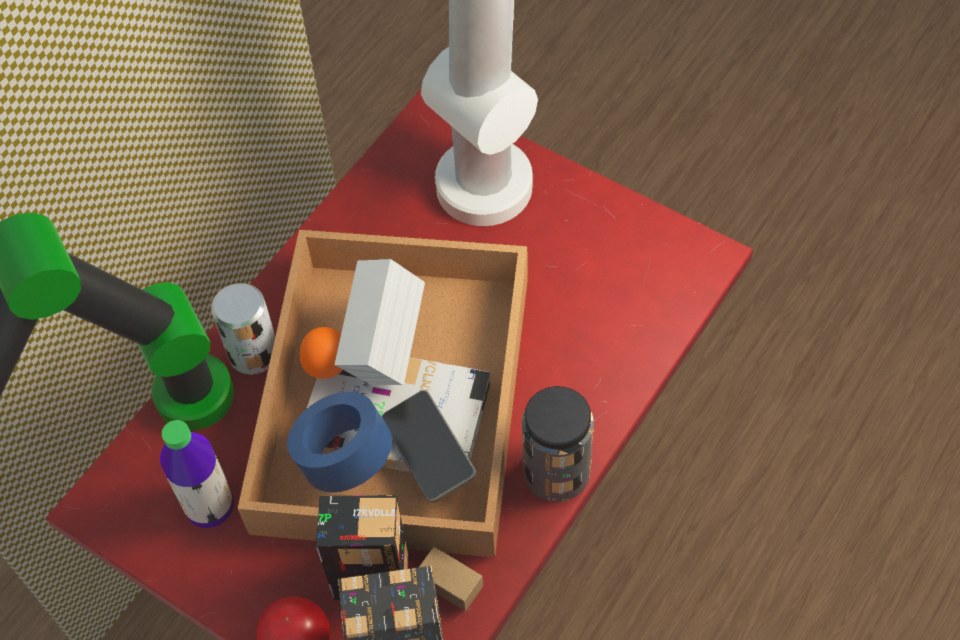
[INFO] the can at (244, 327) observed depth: 1.77 m
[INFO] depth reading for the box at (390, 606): 1.52 m
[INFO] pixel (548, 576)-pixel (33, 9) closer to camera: pixel (33, 9)
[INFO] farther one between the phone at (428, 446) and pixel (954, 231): pixel (954, 231)
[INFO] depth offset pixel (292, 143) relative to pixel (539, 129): -0.82 m
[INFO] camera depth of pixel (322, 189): 2.51 m
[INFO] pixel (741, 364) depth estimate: 2.83 m
